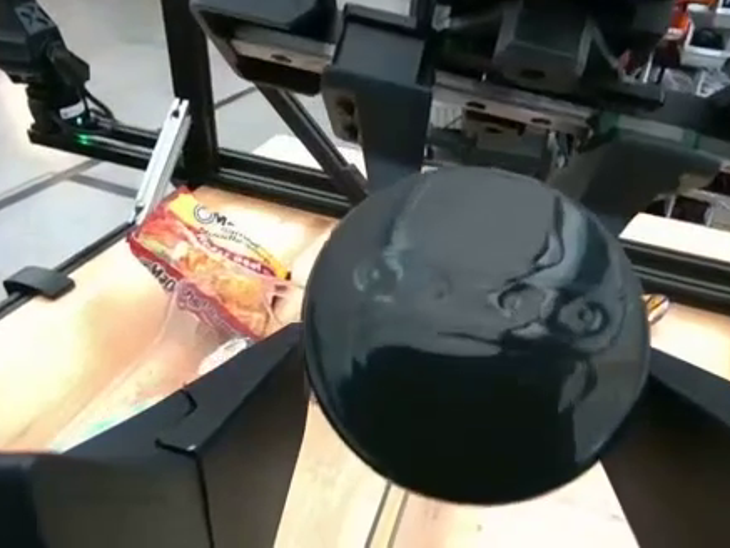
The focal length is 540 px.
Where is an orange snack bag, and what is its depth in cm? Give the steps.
Location: (189, 244)
Edge pixels: (149, 215), (271, 319)
Size in the image = √((271 − 149)² + (319 − 215)²) = 160 px
Real size ≈ 13.0 cm
Depth = focal length × real size / size in the image = 540 × 13.0 / 160 = 43.9 cm
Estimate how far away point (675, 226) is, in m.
0.648
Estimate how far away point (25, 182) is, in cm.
232.1
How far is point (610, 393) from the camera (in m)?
0.074
